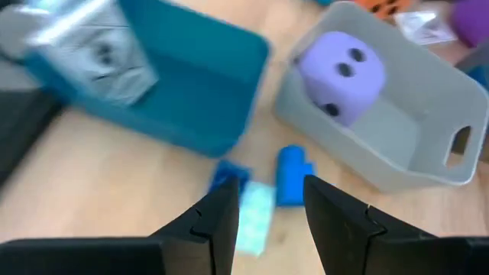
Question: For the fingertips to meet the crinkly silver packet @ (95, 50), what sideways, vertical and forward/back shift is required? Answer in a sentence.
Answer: In gripper coordinates, the offset from the fingertips to the crinkly silver packet @ (95, 50) is 13.6 cm to the left, 5.6 cm up and 12.0 cm forward.

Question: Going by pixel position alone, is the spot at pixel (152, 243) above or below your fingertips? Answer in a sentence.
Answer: In the photo, the spot at pixel (152, 243) is below the fingertips.

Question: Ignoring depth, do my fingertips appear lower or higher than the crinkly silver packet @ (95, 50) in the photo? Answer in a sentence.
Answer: The fingertips are lower in the photo.

